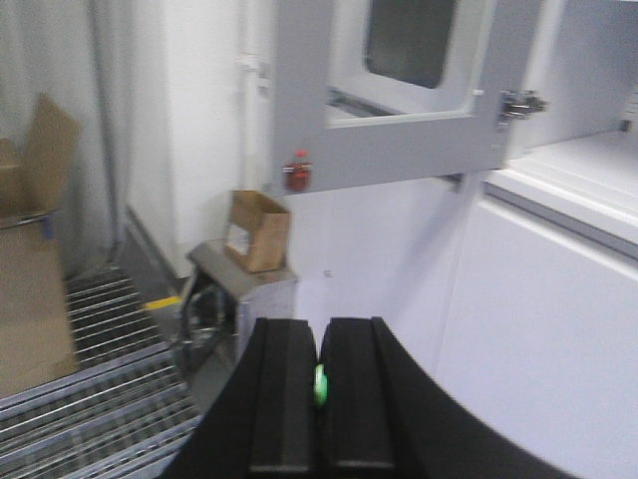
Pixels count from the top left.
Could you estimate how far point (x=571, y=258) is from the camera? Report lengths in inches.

29.1 in

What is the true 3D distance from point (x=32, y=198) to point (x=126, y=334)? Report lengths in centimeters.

47.9 cm

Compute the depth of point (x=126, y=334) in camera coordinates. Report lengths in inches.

57.3 in

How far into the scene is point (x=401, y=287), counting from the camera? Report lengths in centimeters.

109.9 cm

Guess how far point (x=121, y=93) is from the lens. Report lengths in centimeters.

157.6 cm

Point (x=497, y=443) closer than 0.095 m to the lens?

yes

